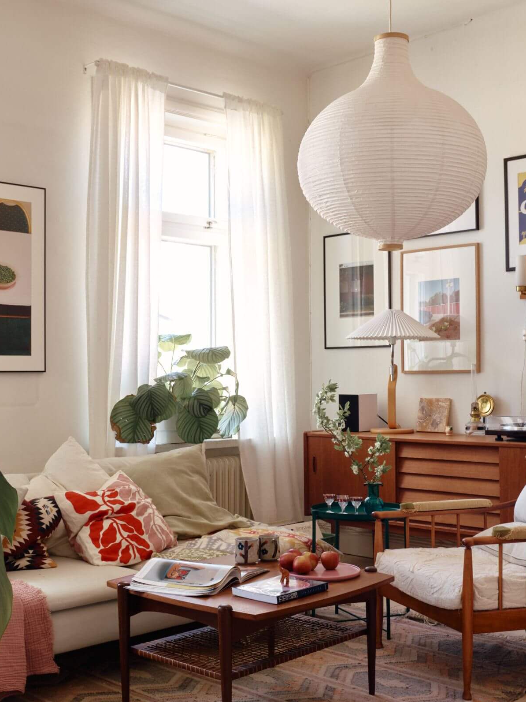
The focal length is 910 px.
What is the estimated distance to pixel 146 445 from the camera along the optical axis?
5249 millimetres

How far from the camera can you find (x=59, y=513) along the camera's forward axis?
3999mm

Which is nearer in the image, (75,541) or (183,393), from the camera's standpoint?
(75,541)

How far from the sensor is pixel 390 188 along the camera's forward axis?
2.94m

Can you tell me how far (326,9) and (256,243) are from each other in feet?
4.79

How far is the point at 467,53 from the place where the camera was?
5.55 m

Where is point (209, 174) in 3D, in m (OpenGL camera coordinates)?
(-0.35, 1.14, -5.90)

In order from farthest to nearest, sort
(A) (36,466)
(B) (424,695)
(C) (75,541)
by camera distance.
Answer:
1. (A) (36,466)
2. (C) (75,541)
3. (B) (424,695)

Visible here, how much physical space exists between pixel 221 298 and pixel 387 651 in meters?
2.72

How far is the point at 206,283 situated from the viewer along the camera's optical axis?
5892 mm

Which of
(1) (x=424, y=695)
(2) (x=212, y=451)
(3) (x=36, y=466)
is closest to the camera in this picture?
(1) (x=424, y=695)

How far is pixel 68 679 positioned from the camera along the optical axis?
3.55 metres

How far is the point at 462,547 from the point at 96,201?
8.68 ft

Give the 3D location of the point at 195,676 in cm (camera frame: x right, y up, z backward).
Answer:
(-27, -130, -361)

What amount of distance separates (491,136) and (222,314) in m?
1.99

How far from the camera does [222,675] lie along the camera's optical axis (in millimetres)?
2797

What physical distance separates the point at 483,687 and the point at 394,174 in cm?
195

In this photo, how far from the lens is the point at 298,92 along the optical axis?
6354 mm

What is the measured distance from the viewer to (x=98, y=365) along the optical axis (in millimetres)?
4955

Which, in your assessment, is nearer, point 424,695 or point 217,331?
point 424,695

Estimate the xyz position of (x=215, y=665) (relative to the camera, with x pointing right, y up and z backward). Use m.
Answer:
(-0.15, -1.03, -2.95)

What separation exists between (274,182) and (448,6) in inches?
59.0

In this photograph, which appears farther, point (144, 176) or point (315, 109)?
point (315, 109)
